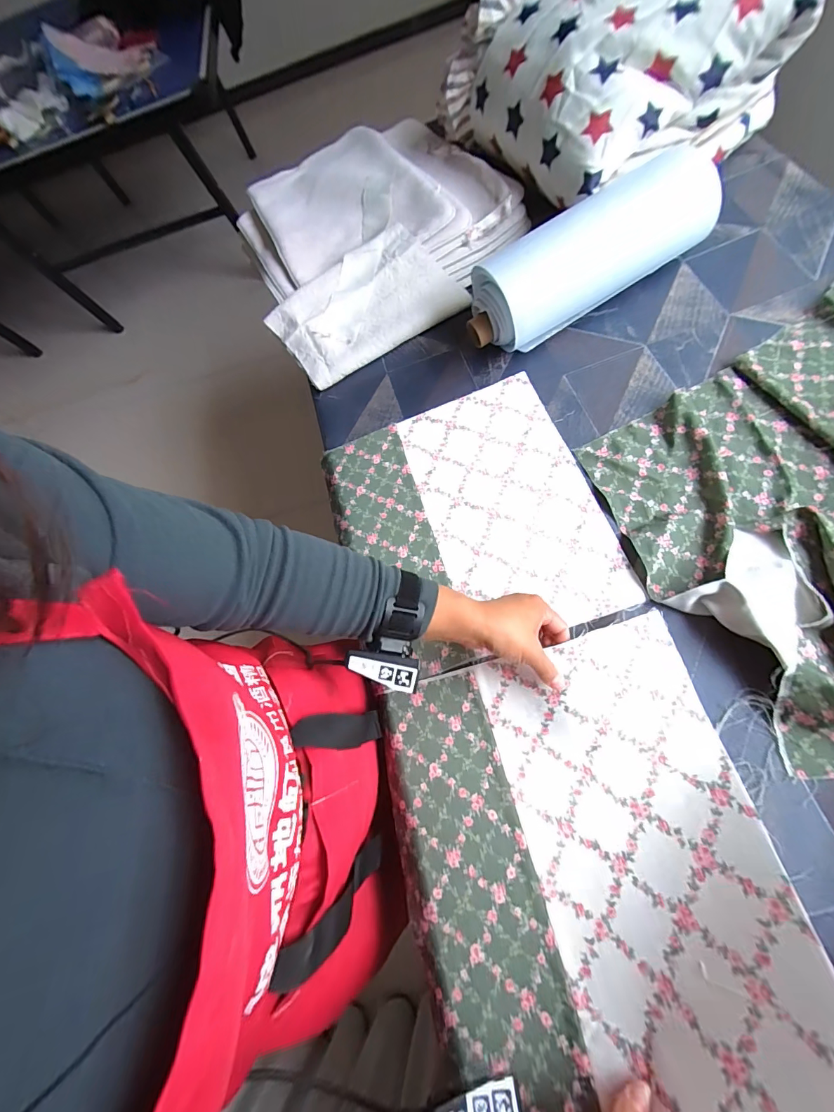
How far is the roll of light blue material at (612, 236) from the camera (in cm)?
59.7
